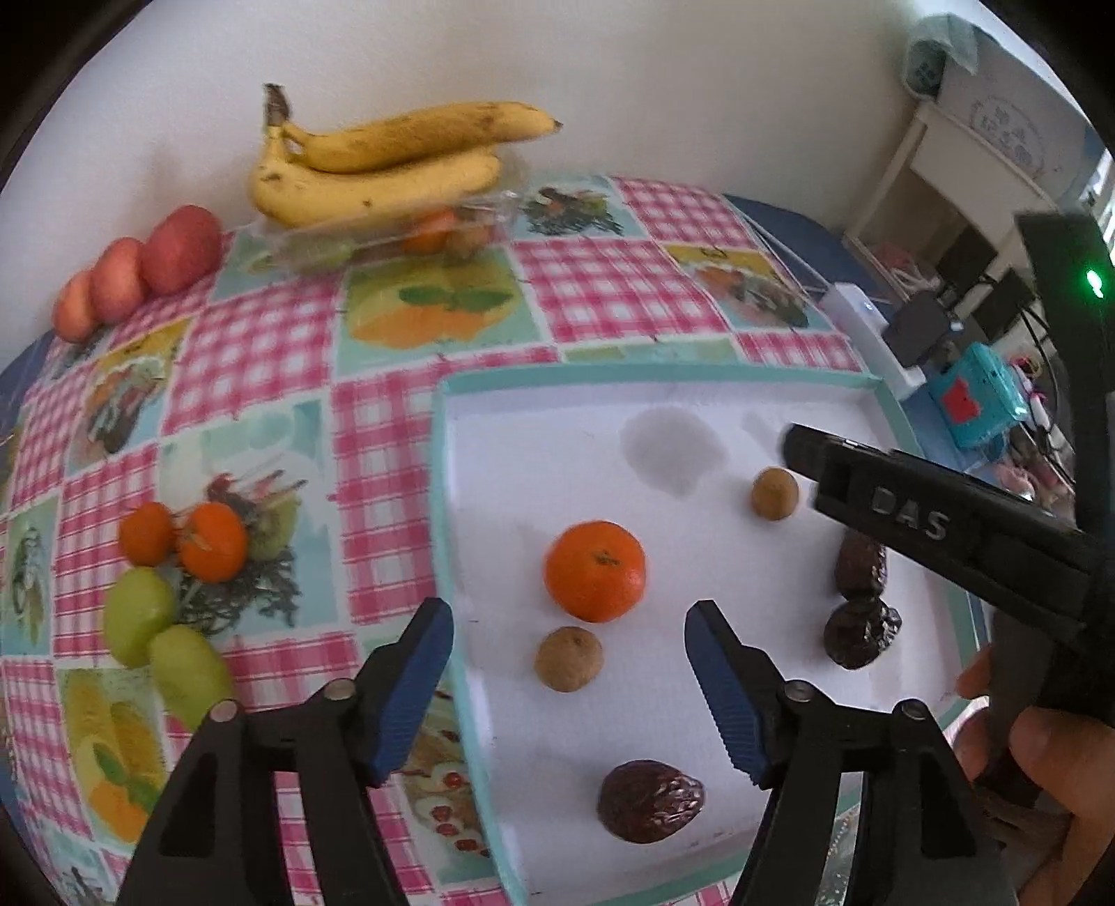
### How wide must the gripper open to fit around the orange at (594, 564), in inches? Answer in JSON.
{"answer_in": 1.5}

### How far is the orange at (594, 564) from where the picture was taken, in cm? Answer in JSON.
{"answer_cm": 14.9}

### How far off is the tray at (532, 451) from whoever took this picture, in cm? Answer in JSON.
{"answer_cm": 20.0}

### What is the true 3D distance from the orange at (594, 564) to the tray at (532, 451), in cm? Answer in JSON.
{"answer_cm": 7.3}

